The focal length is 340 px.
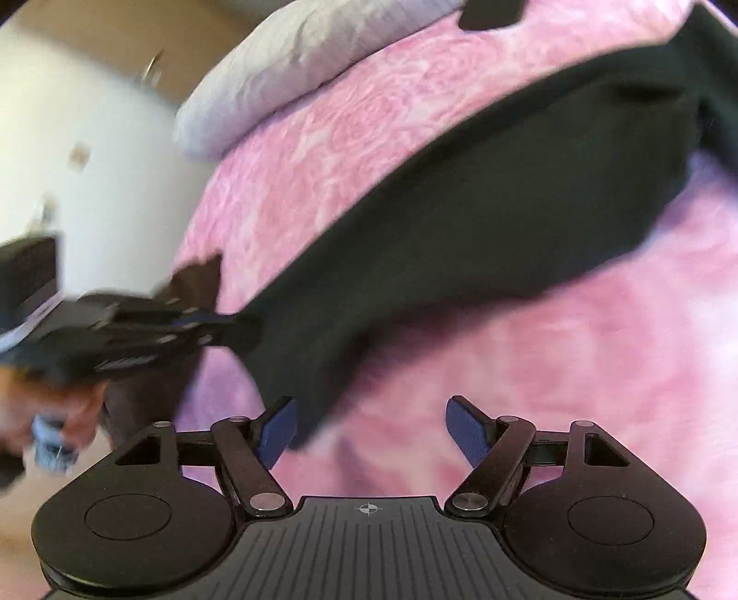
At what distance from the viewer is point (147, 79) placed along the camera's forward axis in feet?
2.97

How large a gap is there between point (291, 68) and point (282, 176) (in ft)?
0.49

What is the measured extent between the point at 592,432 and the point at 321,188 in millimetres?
262

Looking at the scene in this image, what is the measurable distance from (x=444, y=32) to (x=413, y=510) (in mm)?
357

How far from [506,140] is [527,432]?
161mm

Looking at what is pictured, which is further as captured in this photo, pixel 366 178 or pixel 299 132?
pixel 299 132

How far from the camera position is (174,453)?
0.07 m

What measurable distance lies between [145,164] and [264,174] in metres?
1.00

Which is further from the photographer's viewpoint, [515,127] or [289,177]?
[289,177]

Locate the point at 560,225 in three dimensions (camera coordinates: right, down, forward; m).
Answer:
(0.092, -0.045, 0.136)

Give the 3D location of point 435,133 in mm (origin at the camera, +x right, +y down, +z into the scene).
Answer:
(49, -126, 199)

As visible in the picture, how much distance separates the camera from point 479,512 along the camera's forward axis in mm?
54

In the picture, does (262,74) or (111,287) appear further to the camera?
(111,287)

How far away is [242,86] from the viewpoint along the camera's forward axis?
0.37 meters

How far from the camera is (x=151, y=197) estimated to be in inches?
40.36

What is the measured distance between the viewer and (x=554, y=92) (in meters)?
0.14

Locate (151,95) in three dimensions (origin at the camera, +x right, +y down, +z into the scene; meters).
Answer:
(-0.823, -0.892, 0.937)

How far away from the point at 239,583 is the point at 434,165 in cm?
21.3

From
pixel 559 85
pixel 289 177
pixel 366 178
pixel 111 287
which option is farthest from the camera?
pixel 111 287

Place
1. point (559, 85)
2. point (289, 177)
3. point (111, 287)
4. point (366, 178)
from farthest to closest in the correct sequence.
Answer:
point (111, 287) → point (289, 177) → point (366, 178) → point (559, 85)

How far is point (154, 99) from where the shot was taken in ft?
3.13

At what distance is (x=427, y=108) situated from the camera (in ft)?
0.70

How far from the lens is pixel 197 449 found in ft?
0.27
